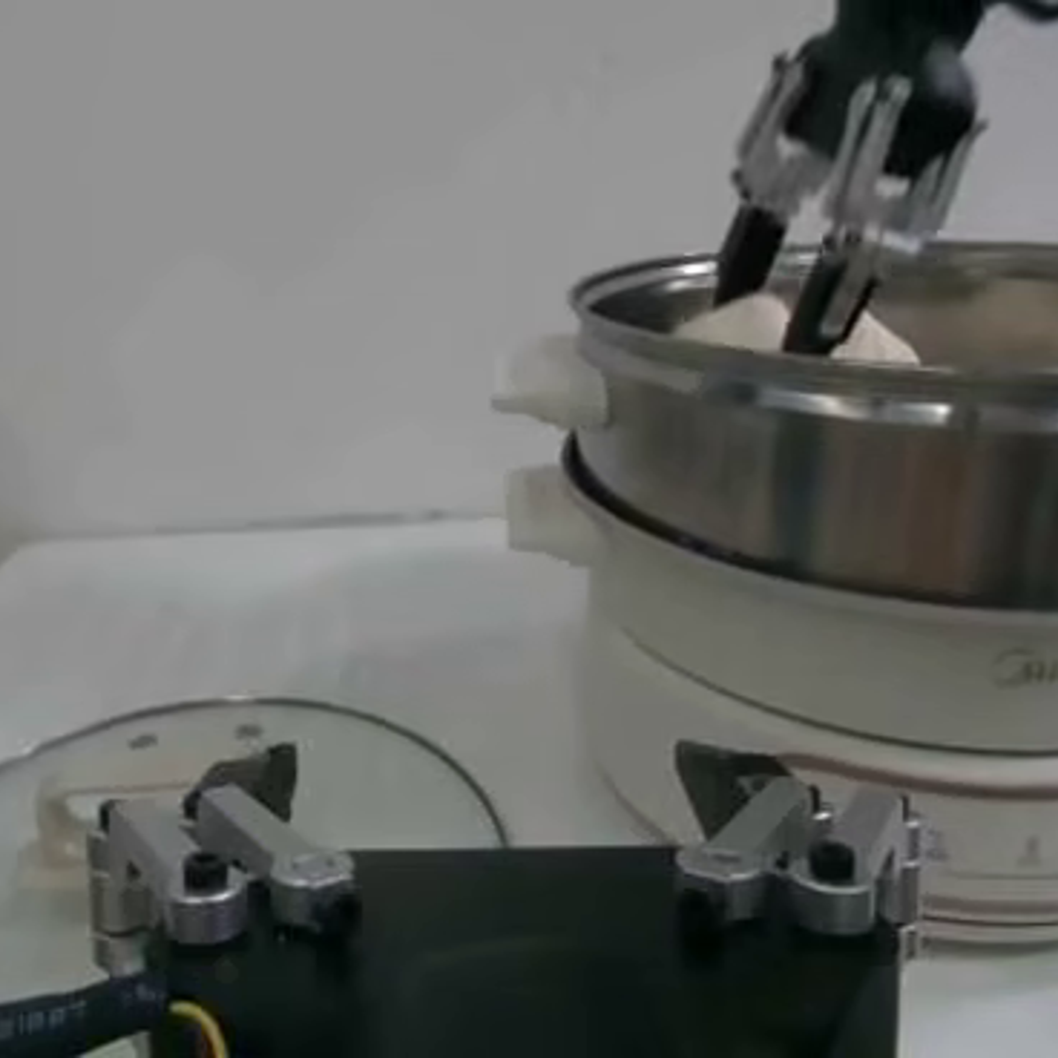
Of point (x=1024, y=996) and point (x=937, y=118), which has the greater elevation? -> point (x=937, y=118)
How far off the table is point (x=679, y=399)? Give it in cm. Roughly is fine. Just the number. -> 20
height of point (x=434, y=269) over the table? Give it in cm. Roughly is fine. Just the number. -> 19
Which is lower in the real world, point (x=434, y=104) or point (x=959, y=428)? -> point (x=959, y=428)
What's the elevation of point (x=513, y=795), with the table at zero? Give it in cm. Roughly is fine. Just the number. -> 0
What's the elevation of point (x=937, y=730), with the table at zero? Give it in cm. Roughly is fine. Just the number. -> 10
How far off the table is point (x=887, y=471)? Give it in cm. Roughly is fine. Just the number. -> 19
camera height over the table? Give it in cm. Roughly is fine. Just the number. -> 29
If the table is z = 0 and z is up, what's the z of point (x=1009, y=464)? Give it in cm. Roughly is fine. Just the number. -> 19
